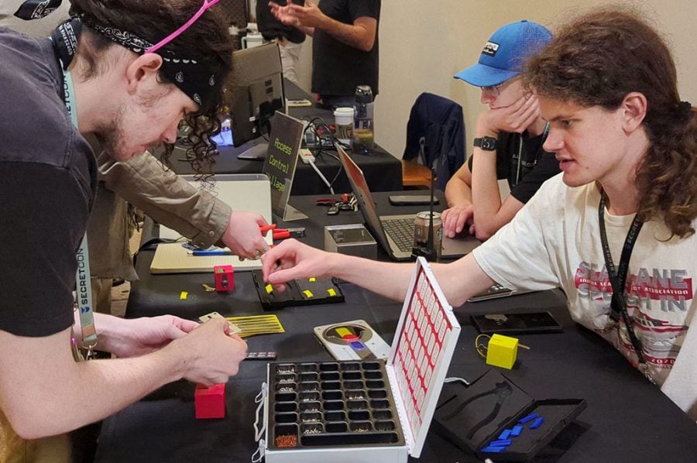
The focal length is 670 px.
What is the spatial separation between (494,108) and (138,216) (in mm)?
1238

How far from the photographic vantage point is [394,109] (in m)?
4.95

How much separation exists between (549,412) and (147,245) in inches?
48.0

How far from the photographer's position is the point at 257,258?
1.74 metres

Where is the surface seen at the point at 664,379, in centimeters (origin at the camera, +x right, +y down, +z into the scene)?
(61, 29, 129)

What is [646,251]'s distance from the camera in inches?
49.7

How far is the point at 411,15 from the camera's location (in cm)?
455

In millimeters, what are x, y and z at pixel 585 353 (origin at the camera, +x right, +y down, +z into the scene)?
(478, 245, 1343)

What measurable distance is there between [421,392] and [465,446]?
0.42 feet

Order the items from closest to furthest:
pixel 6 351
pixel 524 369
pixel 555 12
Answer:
pixel 6 351
pixel 524 369
pixel 555 12

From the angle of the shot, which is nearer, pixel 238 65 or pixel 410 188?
pixel 238 65

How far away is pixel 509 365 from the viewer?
4.20 ft

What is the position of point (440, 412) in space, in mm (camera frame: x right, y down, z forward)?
(153, 301, 1110)

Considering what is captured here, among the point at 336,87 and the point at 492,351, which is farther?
the point at 336,87

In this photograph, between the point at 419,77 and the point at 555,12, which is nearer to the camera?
the point at 555,12

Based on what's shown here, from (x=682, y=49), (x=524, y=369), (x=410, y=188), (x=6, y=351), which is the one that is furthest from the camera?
(x=410, y=188)

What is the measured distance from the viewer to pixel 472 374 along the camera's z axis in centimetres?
126

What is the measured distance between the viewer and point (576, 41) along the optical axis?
1.26 meters

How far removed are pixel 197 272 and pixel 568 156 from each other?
956mm

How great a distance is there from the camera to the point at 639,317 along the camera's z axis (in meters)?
1.30

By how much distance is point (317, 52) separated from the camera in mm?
3777

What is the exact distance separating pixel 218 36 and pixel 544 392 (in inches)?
33.4

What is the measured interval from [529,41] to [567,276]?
89cm
